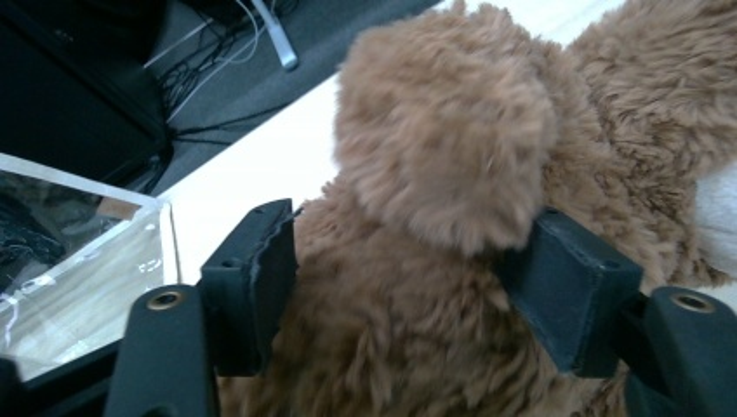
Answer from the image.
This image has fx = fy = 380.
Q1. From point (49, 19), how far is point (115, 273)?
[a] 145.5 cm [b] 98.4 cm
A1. a

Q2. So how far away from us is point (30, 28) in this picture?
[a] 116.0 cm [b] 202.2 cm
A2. a

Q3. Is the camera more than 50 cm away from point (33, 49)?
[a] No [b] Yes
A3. b

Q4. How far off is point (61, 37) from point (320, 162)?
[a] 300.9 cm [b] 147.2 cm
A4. b

